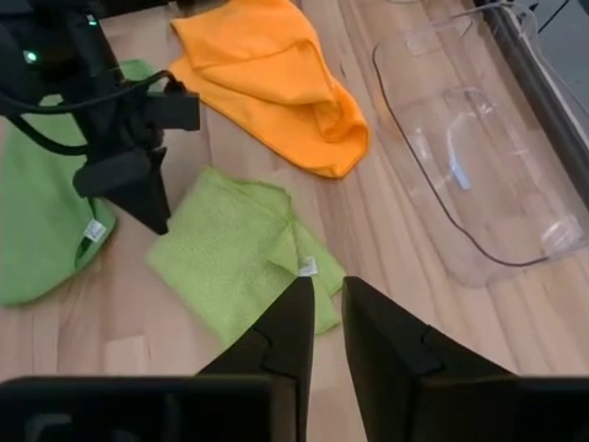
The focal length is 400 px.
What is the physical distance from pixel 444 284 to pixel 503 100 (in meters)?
0.250

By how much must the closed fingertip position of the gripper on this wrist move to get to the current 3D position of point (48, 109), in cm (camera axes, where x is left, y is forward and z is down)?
(19.4, 18.7, -10.2)

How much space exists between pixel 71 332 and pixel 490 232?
0.451 m

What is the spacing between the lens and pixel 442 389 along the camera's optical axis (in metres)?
0.053

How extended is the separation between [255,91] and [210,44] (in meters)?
0.108

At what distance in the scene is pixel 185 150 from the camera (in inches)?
19.54

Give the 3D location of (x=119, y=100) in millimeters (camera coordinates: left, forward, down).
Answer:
(152, 347, -105)

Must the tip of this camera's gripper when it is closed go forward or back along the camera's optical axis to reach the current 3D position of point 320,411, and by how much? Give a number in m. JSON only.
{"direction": "forward", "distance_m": 0.256}

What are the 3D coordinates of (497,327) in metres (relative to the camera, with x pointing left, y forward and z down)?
(-0.195, 0.382, 0.102)

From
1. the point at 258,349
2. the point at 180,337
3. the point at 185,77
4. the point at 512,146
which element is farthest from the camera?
the point at 185,77

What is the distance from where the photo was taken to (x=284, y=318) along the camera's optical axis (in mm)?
79

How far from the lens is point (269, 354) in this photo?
0.065 metres

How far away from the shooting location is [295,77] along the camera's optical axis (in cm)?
49.7

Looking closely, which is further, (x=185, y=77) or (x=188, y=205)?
(x=185, y=77)

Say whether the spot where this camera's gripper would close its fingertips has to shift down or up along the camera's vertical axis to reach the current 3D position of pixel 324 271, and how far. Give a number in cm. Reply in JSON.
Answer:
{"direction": "down", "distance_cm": 3.4}

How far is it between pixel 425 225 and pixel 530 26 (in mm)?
320

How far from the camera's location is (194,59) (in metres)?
0.540

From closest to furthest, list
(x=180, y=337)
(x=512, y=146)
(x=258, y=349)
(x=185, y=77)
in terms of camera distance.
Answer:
1. (x=258, y=349)
2. (x=180, y=337)
3. (x=512, y=146)
4. (x=185, y=77)

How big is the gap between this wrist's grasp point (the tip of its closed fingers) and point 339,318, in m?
0.302

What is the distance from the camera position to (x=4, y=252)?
1.432 ft

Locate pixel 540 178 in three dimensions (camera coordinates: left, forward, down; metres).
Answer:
(-0.272, 0.439, -0.047)

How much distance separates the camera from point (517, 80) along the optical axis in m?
0.497

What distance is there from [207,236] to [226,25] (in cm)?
31.5

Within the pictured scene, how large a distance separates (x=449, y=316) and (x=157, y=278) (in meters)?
0.304

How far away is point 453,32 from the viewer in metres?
0.539

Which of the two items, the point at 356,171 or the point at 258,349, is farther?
the point at 356,171

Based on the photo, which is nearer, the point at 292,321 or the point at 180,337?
the point at 292,321
